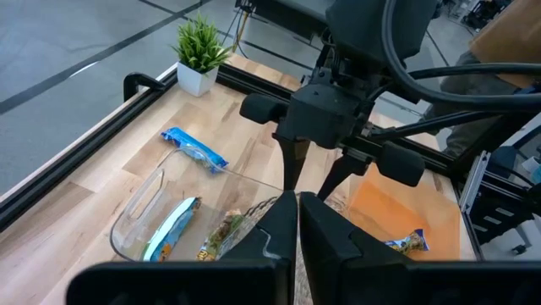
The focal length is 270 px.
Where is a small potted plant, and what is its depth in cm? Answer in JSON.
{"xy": [201, 53], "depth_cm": 55.1}
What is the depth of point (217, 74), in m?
0.68
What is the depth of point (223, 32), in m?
2.78
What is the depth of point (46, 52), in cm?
182.5
